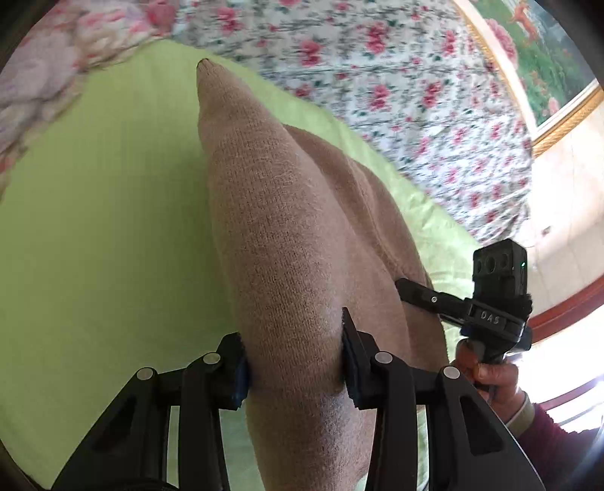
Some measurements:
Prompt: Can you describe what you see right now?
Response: Black gripper jaws are around a brown knit item over a light green cloth, with a hand-held black gripper on the right and floral fabric behind.

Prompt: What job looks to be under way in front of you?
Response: A brown knit item is being handled with grippers, apparently to fold or arrange it.

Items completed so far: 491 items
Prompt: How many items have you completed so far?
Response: 491 items

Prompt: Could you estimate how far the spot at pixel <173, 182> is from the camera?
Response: 0.185 m.

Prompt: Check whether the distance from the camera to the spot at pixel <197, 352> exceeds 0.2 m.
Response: No.

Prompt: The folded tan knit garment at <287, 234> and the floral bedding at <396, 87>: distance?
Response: 0.346 m.

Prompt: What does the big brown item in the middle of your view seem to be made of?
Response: Soft knitted fabric

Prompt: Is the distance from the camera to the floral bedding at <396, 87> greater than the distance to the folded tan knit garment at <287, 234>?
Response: Yes.

